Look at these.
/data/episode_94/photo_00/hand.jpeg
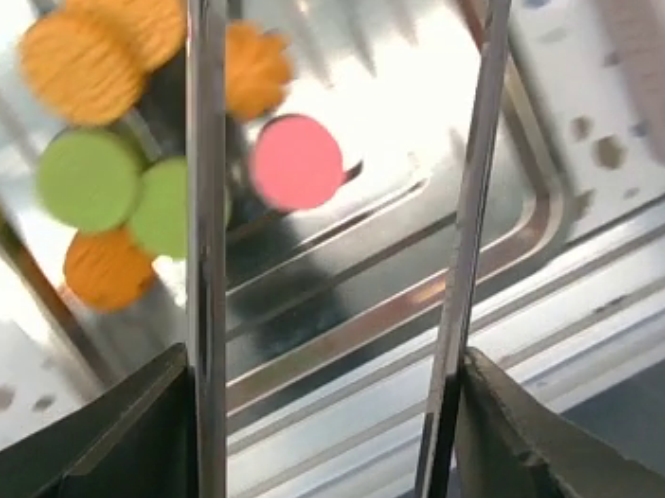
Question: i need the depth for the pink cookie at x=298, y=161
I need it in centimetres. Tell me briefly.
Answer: The camera is 33.7 cm from the pink cookie at x=298, y=161.

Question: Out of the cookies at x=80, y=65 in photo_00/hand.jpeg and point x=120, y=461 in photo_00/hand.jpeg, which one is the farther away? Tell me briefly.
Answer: I think the cookies at x=80, y=65 in photo_00/hand.jpeg.

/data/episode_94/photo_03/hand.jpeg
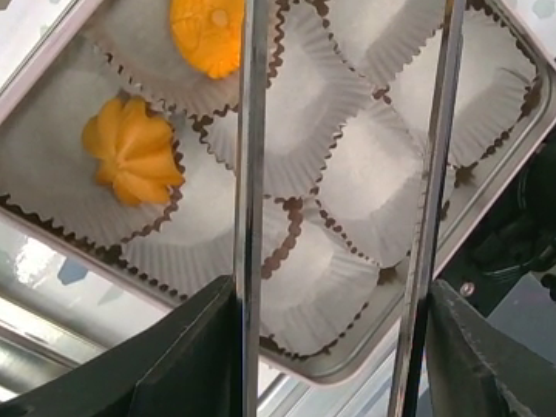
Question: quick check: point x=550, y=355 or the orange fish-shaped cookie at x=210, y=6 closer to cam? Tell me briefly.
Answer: The orange fish-shaped cookie at x=210, y=6 is closer to the camera.

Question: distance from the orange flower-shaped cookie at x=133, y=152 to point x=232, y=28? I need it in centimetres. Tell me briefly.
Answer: Around 5.9 cm, point to point.

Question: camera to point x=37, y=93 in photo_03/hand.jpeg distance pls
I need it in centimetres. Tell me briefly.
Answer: Estimated at 23.8 cm.

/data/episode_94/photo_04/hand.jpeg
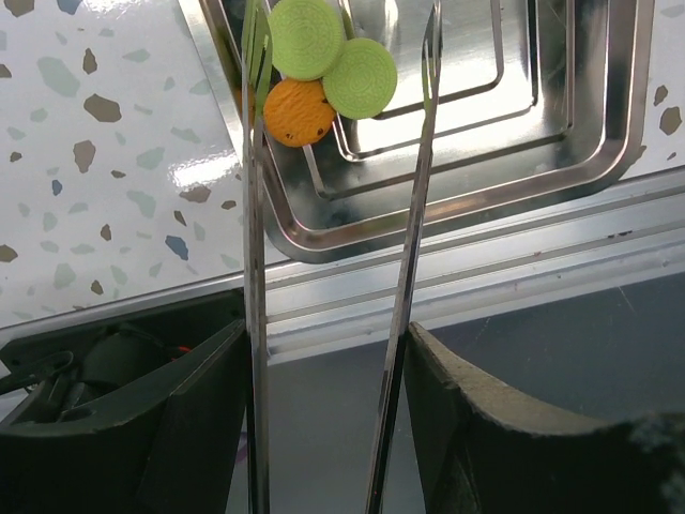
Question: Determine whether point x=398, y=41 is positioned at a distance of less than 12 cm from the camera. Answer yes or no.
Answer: No

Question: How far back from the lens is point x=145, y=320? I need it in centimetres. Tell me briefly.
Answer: Approximately 31.7 cm.

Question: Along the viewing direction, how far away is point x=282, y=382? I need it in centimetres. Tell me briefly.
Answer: I'd say 36.3 cm.

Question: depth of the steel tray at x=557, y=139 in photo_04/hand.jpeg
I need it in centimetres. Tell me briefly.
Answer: The steel tray at x=557, y=139 in photo_04/hand.jpeg sits about 28.0 cm away.

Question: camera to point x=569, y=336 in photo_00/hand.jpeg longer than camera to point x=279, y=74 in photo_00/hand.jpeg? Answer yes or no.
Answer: Yes

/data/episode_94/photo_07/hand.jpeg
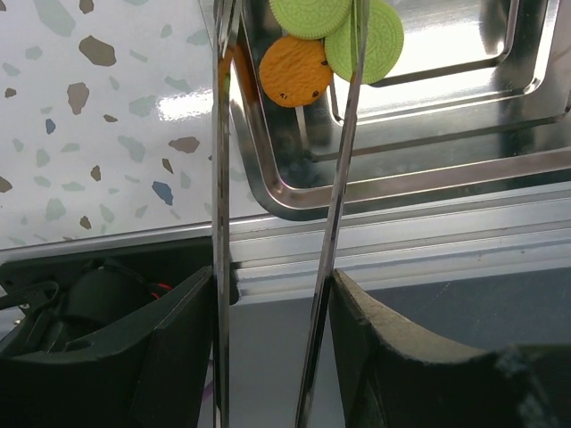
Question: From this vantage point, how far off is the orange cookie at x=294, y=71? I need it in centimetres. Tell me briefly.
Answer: That's 20.5 cm.

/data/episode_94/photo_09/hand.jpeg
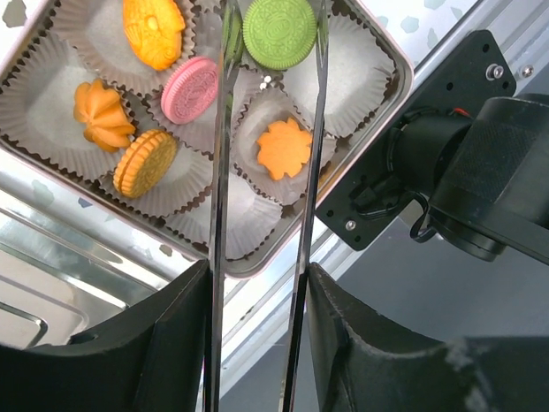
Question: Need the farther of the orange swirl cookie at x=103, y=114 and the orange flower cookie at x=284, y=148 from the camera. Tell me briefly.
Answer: The orange flower cookie, it's more distant.

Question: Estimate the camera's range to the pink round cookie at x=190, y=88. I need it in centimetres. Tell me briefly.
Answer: I'd say 20.3 cm.

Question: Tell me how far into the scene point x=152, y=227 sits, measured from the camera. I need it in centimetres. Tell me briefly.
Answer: Somewhere near 22.1 cm.

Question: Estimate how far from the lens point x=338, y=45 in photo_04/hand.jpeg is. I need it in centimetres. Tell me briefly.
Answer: Depth: 22.8 cm.

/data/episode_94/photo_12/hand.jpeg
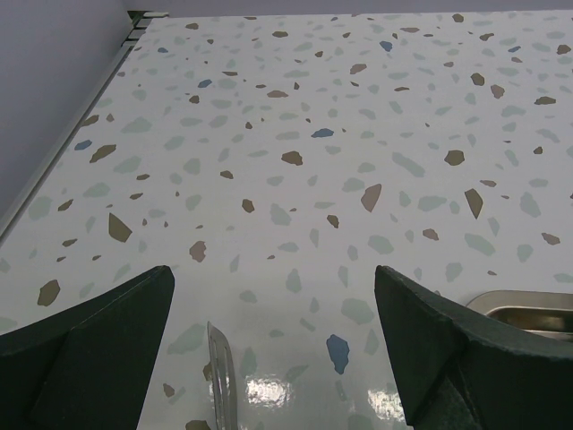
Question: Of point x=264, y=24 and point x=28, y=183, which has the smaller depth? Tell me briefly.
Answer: Point x=28, y=183 is closest.

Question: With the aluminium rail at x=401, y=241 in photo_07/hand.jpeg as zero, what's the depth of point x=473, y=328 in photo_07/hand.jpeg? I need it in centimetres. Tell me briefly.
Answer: Approximately 4.9 cm.

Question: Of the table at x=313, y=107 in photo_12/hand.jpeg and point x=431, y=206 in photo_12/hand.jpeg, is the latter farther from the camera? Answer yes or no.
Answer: No

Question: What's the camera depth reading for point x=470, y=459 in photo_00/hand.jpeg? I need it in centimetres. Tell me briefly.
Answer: Depth: 12.4 cm.

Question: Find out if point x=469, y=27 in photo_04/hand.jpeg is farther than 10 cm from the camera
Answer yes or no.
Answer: Yes

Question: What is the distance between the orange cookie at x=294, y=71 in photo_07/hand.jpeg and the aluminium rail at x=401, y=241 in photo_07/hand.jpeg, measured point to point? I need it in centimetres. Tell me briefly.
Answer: Straight line: 15.8 cm.

